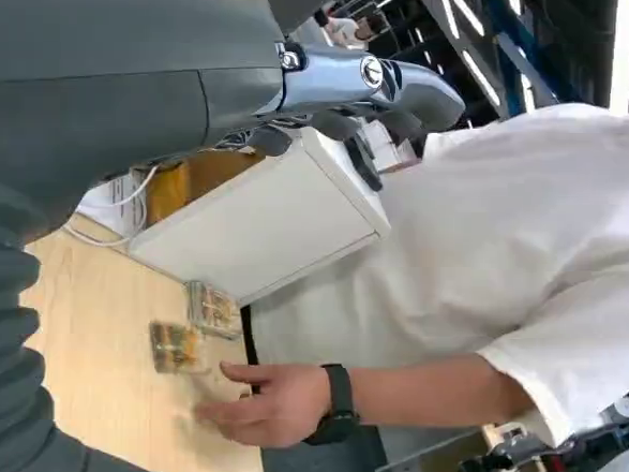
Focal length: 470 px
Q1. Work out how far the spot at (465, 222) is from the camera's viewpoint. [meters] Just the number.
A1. 0.619

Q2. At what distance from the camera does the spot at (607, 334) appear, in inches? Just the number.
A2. 18.9

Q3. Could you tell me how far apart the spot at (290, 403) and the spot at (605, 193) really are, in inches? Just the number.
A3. 17.8

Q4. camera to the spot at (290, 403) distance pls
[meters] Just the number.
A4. 0.483

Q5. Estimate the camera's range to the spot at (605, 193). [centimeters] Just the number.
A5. 55.3

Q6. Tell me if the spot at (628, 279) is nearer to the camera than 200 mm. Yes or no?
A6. no

